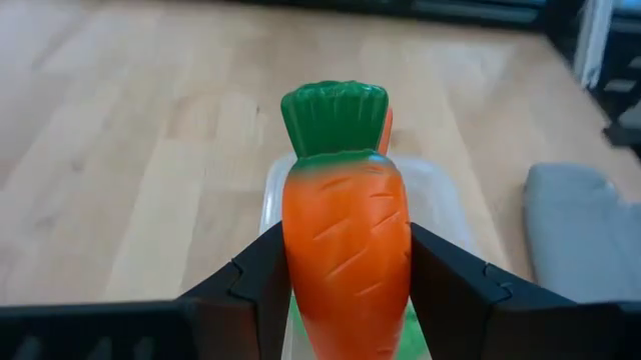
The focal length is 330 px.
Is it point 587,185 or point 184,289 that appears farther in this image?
point 587,185

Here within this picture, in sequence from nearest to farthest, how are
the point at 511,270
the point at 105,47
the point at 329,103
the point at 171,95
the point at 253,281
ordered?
the point at 253,281 → the point at 329,103 → the point at 511,270 → the point at 171,95 → the point at 105,47

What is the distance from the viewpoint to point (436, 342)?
8.3 cm

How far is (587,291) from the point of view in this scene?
0.732ft

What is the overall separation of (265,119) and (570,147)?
1.024 ft

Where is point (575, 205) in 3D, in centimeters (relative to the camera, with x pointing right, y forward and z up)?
(20.4, 26.0, -1.8)

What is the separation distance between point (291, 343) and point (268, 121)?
19.5 cm

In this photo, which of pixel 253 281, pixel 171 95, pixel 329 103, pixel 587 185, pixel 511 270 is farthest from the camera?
pixel 171 95

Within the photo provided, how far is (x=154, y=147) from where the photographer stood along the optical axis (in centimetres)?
27.7

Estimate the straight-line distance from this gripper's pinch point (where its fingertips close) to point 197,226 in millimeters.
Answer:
165

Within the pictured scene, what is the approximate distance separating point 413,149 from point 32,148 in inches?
12.89

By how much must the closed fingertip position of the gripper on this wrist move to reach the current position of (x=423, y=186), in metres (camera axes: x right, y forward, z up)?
(0.060, 0.117, 0.017)

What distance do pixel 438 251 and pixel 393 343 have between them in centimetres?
2.9

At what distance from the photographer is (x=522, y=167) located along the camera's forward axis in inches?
12.10

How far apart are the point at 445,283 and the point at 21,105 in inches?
14.99

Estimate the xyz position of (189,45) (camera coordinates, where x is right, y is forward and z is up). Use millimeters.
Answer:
(-152, 368, 157)

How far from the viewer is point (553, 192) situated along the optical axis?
0.862ft

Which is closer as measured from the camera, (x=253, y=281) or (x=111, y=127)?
(x=253, y=281)

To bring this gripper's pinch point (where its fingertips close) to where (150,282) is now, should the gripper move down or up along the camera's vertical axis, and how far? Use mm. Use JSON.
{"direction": "down", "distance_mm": 46}

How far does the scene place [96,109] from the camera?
29.7 cm

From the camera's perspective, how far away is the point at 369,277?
80 millimetres

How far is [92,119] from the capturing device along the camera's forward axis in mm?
289

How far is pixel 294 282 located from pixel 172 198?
0.642 feet

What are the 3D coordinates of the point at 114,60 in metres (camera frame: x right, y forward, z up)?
(-0.220, 0.339, 0.130)

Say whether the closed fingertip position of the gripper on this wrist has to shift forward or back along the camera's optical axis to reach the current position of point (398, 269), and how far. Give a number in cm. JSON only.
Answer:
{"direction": "back", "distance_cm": 2.6}

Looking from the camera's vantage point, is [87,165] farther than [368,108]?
Yes

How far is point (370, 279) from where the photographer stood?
0.263 feet
